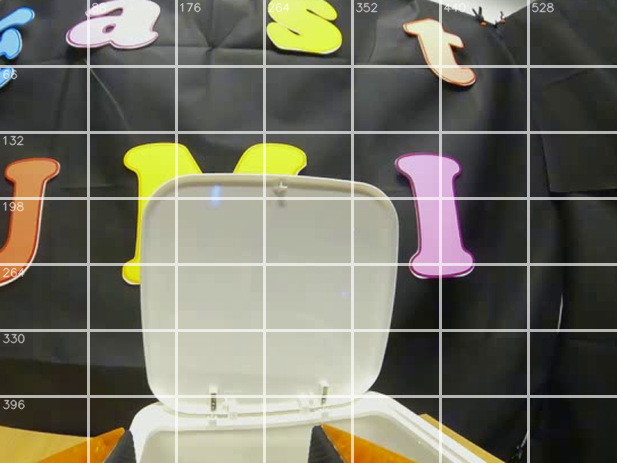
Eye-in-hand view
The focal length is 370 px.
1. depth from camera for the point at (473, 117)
Maybe 78.9 centimetres.
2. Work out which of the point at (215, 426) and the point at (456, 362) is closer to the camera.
The point at (215, 426) is closest.
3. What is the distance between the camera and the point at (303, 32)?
Maybe 75.7 centimetres.
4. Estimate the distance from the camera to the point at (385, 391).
The camera is 66.9 centimetres from the point at (385, 391).
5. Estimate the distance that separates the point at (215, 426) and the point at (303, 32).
They're about 88.8 centimetres apart.
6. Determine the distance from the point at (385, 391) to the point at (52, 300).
67.5 centimetres
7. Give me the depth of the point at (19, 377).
Close to 44.8 centimetres.
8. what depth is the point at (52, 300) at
I'd say 50.1 centimetres.
